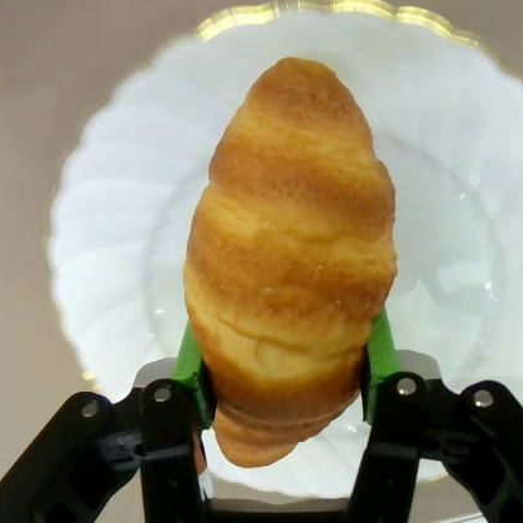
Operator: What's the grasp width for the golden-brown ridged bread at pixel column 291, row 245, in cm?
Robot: 5.3 centimeters.
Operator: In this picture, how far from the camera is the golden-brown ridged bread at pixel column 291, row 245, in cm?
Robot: 10.4 centimeters.
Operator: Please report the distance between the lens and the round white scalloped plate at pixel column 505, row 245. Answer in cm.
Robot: 13.5 centimeters.
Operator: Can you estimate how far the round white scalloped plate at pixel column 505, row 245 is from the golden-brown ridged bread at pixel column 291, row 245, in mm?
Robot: 77 millimeters.
